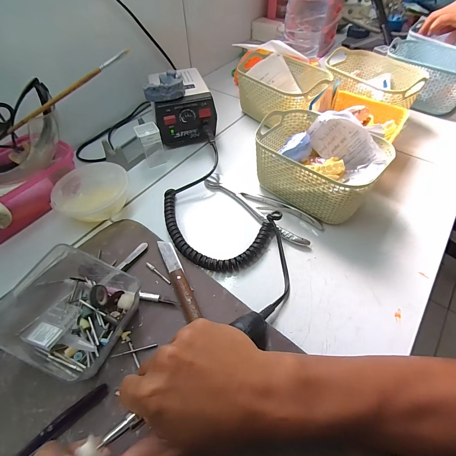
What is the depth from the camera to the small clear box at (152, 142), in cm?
45.3
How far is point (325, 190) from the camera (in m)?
0.328
